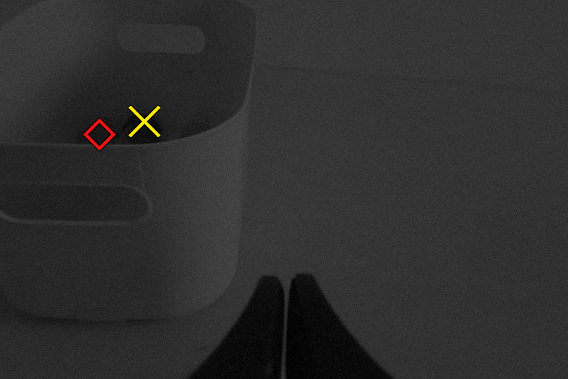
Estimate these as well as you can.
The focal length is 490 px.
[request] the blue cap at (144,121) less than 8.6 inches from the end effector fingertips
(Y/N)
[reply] N
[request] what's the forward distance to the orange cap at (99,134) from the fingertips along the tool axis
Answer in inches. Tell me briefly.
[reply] It's 13.6 inches.
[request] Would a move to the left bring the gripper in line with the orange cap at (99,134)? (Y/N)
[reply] Y
